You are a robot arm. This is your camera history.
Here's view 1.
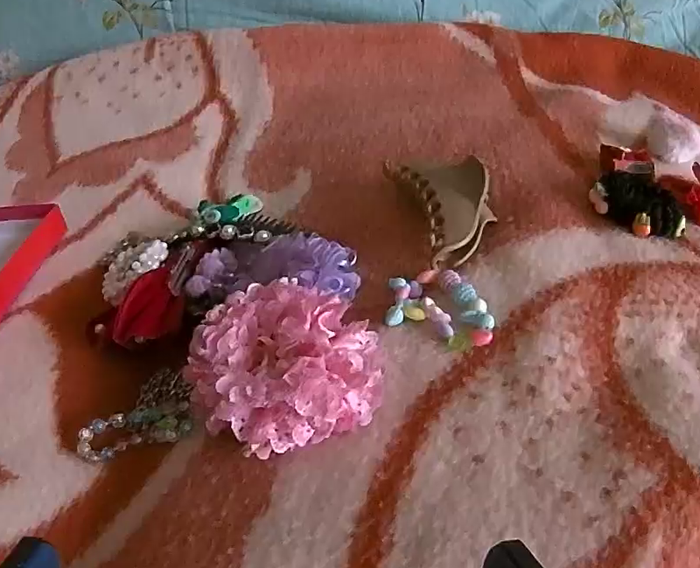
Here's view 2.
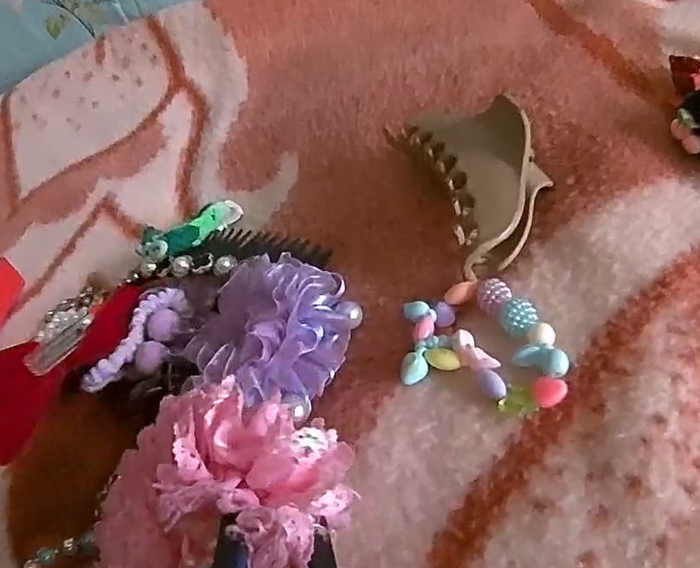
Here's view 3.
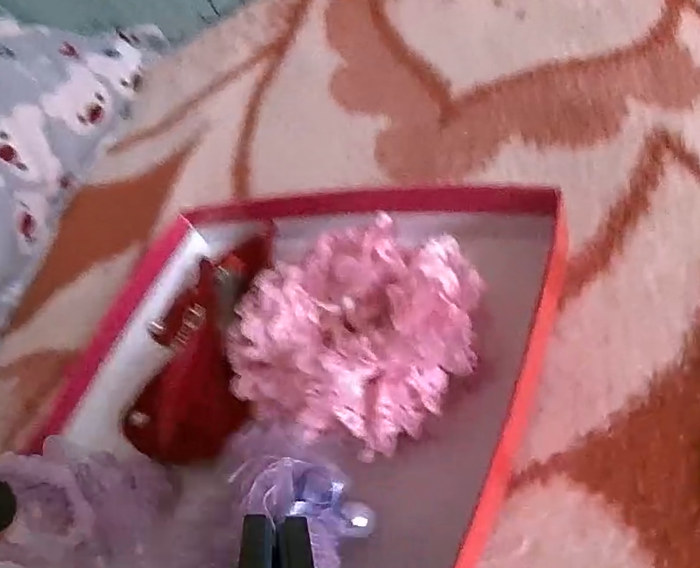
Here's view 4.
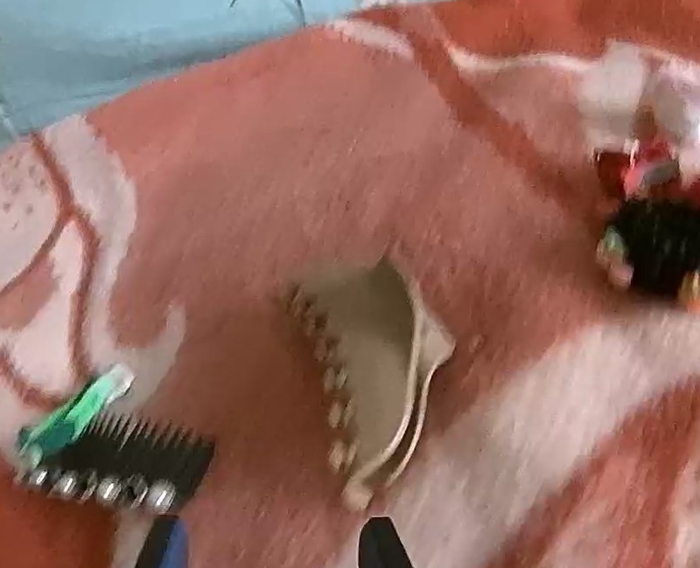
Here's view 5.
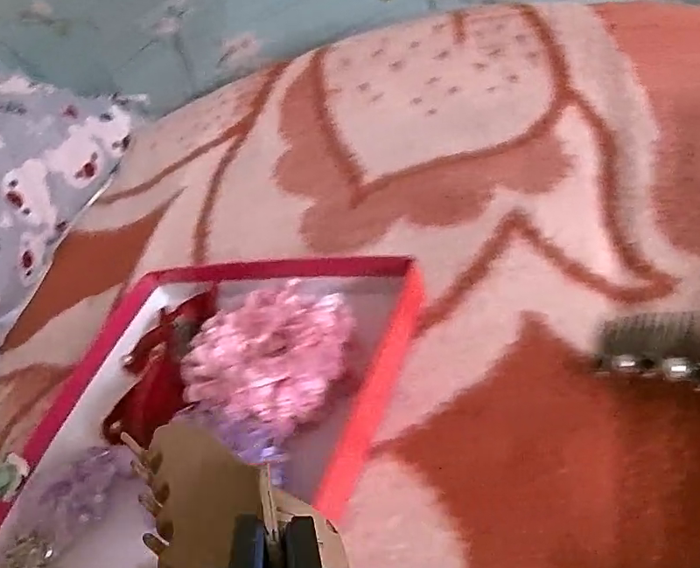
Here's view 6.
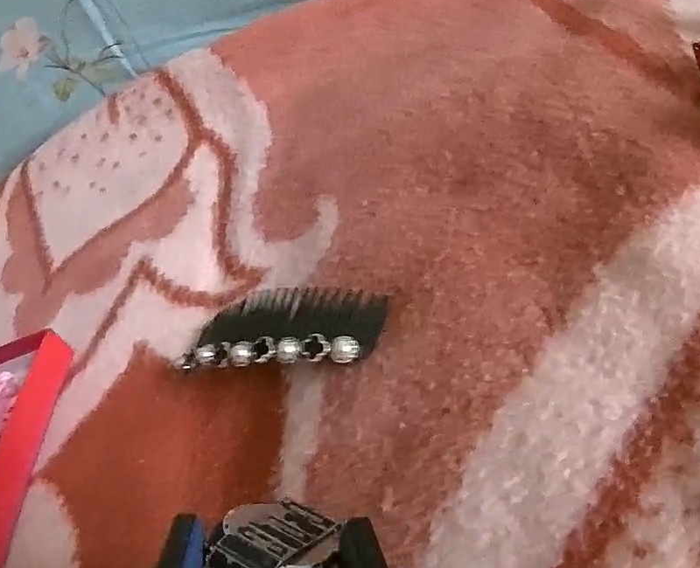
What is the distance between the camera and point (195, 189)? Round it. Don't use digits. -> forty-one centimetres
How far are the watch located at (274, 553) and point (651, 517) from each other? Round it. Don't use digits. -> eleven centimetres
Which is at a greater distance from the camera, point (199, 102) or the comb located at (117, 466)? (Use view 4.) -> point (199, 102)
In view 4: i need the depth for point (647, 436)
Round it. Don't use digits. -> sixteen centimetres
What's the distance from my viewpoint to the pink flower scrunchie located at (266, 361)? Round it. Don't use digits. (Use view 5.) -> twenty-six centimetres
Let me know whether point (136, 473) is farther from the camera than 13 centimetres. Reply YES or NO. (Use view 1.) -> YES
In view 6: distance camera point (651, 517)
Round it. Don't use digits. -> thirteen centimetres
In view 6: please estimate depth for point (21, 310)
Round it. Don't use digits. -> forty-one centimetres
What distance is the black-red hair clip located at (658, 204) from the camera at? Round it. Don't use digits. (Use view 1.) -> thirty-three centimetres
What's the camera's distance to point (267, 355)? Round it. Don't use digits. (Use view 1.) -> twenty-five centimetres
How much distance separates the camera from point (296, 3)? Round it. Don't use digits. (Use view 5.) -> forty-six centimetres
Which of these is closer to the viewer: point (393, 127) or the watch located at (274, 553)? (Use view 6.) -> the watch located at (274, 553)
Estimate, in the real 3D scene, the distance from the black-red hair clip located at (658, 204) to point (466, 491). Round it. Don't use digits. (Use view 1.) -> twenty-five centimetres
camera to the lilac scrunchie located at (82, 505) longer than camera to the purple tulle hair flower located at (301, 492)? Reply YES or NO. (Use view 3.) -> YES
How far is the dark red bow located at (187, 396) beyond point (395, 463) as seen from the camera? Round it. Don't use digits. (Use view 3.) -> three centimetres
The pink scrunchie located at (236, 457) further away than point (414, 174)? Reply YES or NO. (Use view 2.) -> NO
